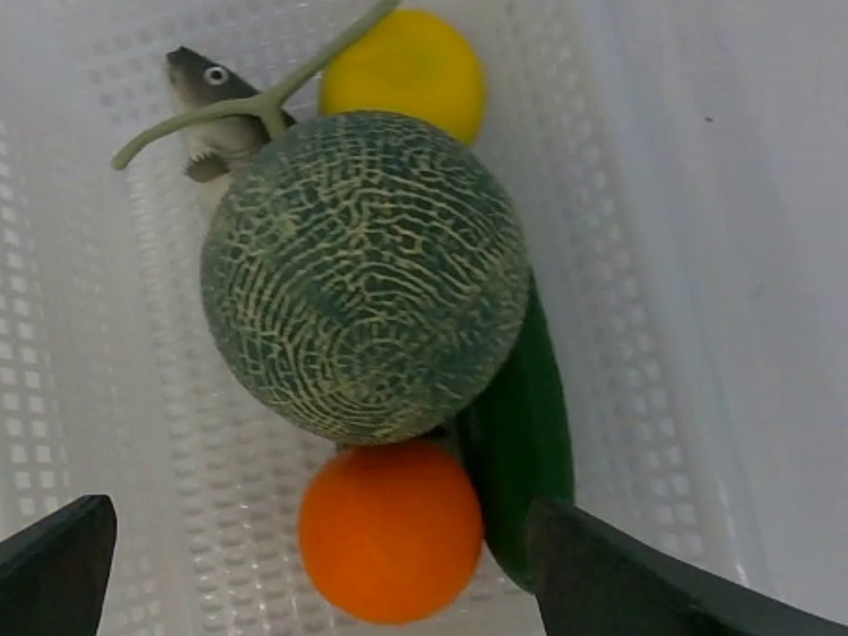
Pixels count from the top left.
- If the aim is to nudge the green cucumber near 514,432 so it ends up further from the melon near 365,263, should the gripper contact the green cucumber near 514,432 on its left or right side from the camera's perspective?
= left
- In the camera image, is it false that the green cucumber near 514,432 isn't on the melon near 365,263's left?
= no
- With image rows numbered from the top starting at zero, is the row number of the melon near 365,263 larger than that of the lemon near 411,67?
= yes
